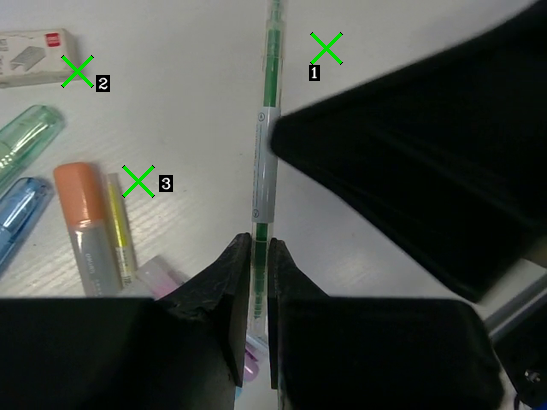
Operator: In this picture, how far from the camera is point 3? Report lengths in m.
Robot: 0.247 m
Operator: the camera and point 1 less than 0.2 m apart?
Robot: No
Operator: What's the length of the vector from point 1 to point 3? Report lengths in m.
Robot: 0.183 m
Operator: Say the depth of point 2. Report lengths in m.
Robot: 0.231 m
